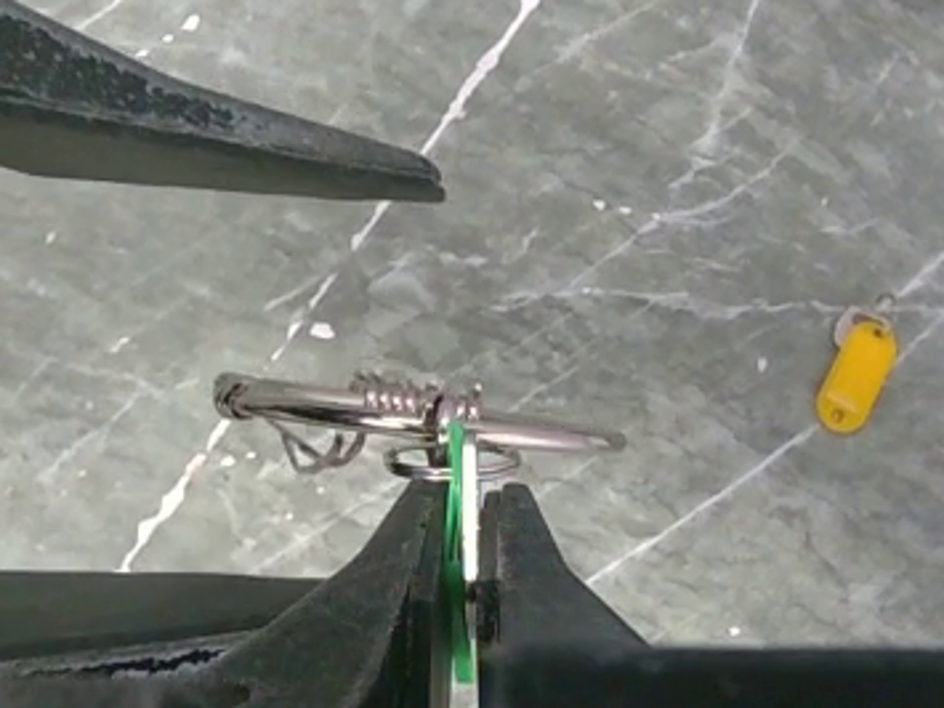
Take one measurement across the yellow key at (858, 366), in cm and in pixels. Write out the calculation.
True size ≈ 5.1 cm
Endpoints: (841, 432), (872, 313)
Size in the image = √((872 − 841)² + (432 − 313)²) = 123 px
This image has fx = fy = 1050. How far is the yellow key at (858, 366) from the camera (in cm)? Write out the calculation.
Distance = focal length × true size / size in the image = 1050 × 5.1 / 123 = 43.5 cm
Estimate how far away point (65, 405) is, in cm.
38.3
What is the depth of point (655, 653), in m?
0.036
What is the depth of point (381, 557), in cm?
11.1
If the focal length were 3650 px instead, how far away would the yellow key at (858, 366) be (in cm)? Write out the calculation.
Distance = focal length × true size / size in the image = 3650 × 5.1 / 123 = 151.3 cm
